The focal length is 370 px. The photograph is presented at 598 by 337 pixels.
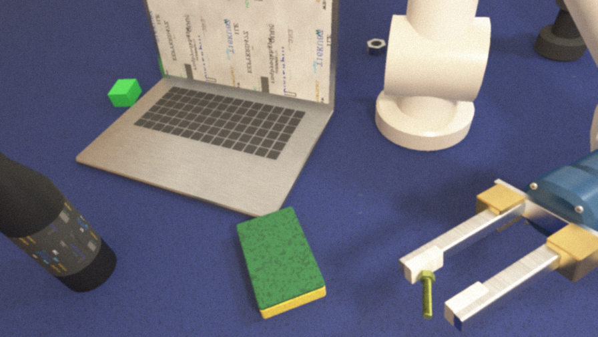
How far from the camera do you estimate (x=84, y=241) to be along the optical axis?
39.5cm

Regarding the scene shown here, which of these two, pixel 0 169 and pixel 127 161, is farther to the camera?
pixel 127 161

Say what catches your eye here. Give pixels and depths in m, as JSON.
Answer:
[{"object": "laptop", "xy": [228, 102], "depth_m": 0.633}, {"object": "nut", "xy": [376, 47], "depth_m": 0.702}, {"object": "bolt", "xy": [426, 282], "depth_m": 0.258}, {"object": "sponge", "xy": [279, 262], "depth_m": 0.401}]

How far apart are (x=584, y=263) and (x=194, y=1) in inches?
23.13

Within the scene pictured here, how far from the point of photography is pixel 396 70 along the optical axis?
1.533 ft

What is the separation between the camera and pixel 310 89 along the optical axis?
592mm

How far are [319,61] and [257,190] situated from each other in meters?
0.216

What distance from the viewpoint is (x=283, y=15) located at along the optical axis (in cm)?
54.0

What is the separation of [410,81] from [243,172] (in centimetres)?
25.2

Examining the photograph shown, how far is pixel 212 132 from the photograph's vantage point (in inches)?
22.98

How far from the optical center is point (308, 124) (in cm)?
57.7

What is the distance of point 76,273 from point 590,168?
491 millimetres

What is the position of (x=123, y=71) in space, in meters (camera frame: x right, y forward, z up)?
(-0.359, 0.762, 0.198)

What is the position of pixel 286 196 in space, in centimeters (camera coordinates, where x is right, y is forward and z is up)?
(-1.6, 48.7, -3.7)

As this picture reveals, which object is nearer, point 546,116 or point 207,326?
point 207,326

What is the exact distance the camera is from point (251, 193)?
19.36 inches

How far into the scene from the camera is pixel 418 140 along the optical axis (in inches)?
20.30

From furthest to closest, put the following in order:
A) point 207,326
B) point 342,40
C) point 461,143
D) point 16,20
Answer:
point 16,20 > point 342,40 > point 461,143 > point 207,326
